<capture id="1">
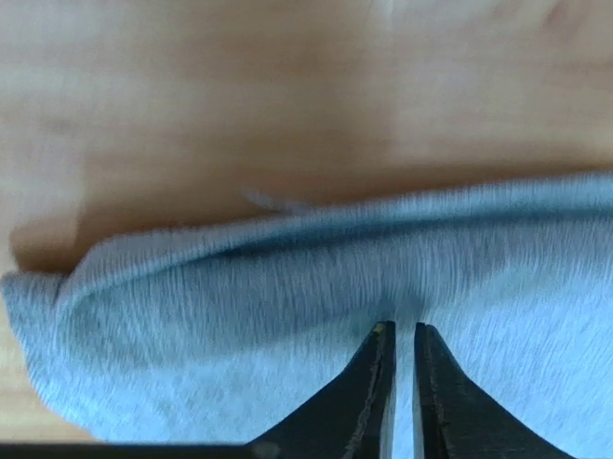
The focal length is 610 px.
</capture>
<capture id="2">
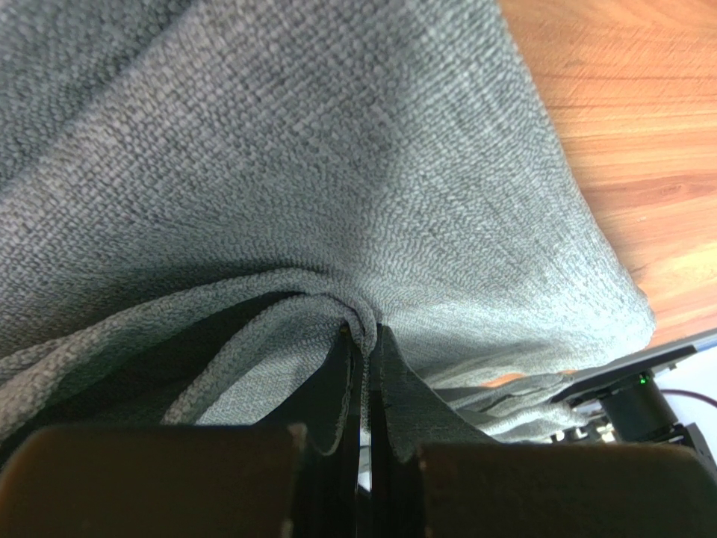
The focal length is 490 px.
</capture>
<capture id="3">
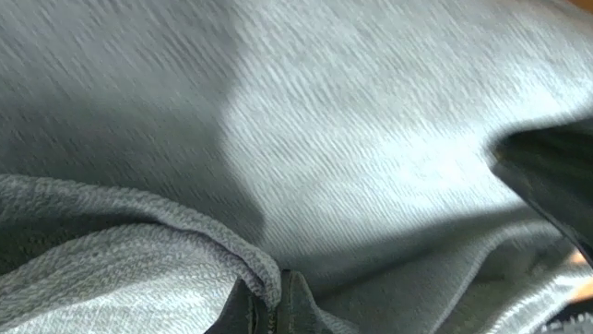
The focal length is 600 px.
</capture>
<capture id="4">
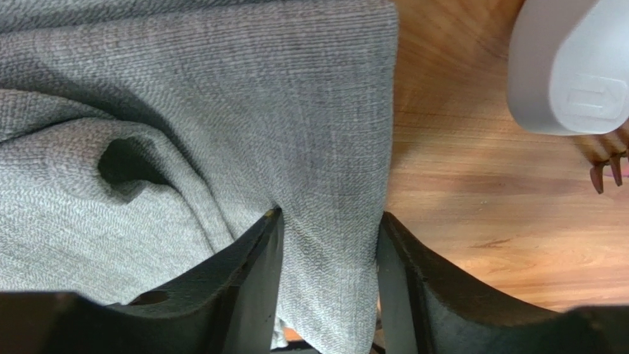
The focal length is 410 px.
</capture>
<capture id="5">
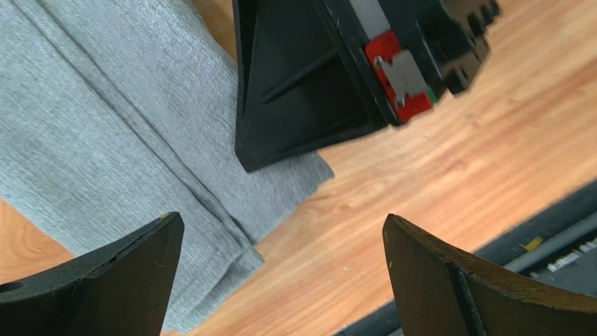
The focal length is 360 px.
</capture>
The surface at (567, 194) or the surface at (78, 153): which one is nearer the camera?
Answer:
The surface at (78, 153)
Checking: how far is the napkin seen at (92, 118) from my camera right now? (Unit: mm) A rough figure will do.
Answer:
194 mm
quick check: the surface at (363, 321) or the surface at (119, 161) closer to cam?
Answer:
The surface at (119, 161)
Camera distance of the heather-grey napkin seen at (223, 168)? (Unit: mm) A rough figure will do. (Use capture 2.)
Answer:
76 mm
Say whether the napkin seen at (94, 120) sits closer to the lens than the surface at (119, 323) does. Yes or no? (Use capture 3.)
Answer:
Yes
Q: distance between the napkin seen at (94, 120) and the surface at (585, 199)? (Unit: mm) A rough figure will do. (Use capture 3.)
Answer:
100 mm
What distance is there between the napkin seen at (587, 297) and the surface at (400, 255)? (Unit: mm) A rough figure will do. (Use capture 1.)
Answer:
53 mm
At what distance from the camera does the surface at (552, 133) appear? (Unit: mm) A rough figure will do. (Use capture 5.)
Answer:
225 mm
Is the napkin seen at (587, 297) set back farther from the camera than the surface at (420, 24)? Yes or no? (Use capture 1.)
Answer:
Yes
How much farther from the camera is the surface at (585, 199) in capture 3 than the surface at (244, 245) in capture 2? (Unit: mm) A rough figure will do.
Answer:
32 mm
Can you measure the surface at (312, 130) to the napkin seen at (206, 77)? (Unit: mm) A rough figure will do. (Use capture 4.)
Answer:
31 mm
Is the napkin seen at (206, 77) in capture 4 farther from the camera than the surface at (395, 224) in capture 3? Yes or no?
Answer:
No
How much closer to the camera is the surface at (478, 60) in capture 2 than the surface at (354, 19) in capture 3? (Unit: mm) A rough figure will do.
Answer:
29 mm
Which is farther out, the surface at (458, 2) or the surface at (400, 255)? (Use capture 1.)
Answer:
The surface at (400, 255)
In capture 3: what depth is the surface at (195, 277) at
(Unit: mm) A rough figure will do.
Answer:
133 mm
